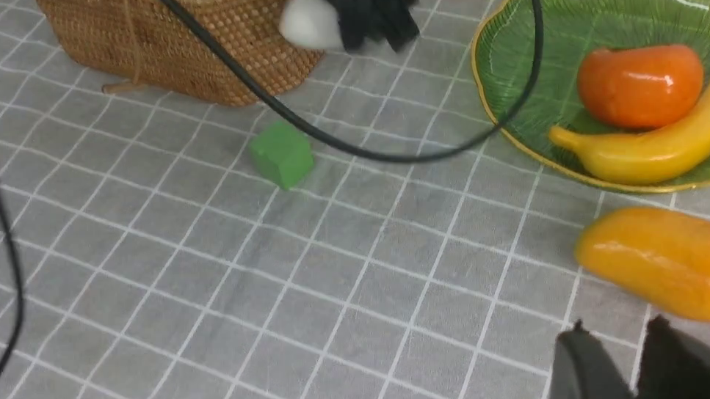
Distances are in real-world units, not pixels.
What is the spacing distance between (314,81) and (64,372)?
0.319 m

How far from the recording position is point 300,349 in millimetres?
459

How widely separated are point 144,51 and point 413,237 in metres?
0.289

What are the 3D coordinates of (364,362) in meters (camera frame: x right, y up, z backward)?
(0.006, -0.111, -0.448)

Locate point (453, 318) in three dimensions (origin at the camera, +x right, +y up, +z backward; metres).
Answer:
(0.068, -0.083, -0.460)

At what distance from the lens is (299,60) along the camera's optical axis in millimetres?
592

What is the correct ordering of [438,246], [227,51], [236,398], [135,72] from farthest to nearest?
[135,72]
[227,51]
[438,246]
[236,398]

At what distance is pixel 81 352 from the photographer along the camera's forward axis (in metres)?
0.479

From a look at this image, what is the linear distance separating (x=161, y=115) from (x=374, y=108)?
0.636ft

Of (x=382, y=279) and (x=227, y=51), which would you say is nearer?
(x=382, y=279)

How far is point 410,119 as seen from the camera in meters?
0.573

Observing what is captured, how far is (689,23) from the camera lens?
57.7cm

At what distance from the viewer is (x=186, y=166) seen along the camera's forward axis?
57.1 cm

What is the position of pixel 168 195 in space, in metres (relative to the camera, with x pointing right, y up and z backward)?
(-0.155, 0.003, -0.555)

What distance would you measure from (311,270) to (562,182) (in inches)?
8.07

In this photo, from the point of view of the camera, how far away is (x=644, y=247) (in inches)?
16.56

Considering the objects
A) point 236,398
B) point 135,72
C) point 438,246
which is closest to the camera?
point 236,398

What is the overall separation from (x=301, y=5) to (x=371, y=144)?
0.145 meters

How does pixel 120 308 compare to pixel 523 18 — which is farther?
pixel 523 18

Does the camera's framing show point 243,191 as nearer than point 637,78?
No

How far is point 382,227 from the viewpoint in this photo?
511 millimetres

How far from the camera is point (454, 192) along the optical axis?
1.712 ft

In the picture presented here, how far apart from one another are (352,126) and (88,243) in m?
0.237
